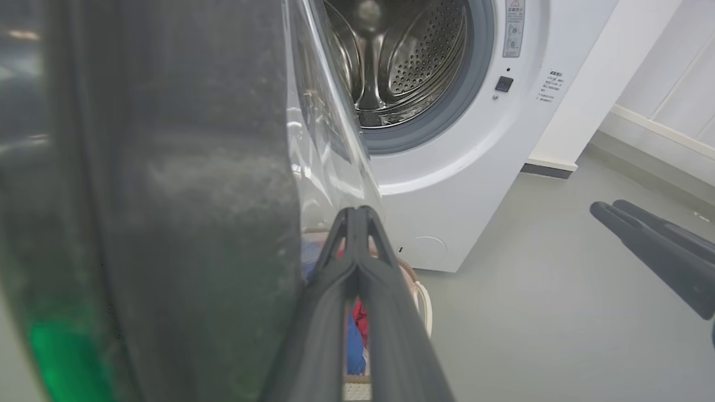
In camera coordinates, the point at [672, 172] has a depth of 143.5 cm.
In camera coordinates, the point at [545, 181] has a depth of 124.7 cm.
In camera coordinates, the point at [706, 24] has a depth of 116.9 cm.
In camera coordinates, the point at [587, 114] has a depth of 112.1 cm.
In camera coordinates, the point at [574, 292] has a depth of 81.8 cm.
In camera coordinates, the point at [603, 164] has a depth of 147.6 cm.
